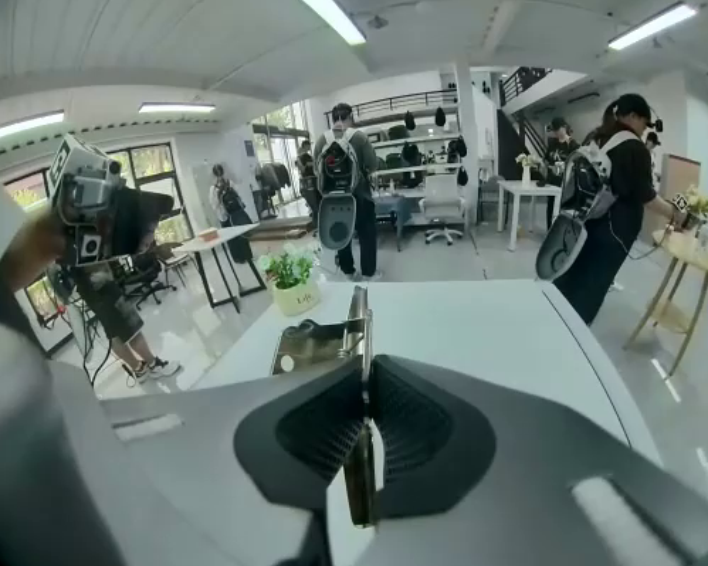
In this picture, how far from the camera is the surface at (240,115), in feet? Roughly is fine. 11 ft
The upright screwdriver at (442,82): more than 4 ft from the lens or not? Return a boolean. can't see any upright screwdriver
Do you have the table in sight? Return a boolean. true
What distance is there between the surface at (182,231) and the plant at (292,275), in feet? Roughly is fine. 17 ft
